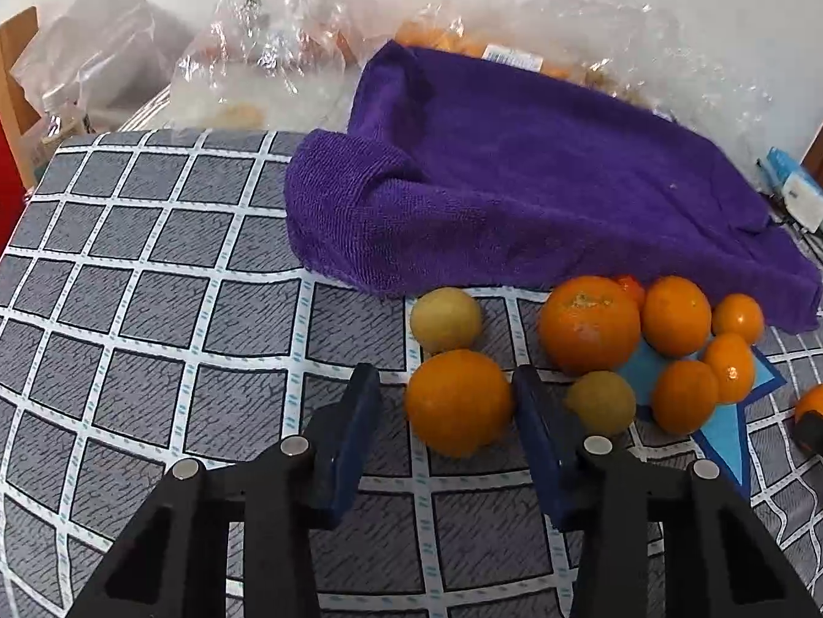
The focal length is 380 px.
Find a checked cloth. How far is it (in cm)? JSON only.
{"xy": [145, 293], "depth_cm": 12.2}
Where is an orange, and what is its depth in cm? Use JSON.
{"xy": [459, 402], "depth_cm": 10.1}
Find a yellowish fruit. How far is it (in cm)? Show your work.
Pixel: (446, 320)
Opposite edges: (410, 325), (482, 313)
Span in the image = √((482 - 410)² + (325 - 313)²) = 73 px
True span ≈ 2.6 cm
Depth = focal length · true span / span in the image = 380 · 2.6 / 73 = 13.5 cm
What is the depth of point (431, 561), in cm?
8.8
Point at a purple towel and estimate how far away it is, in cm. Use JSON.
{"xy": [544, 195], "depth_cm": 20.9}
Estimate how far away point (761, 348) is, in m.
0.177
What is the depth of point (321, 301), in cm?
13.9
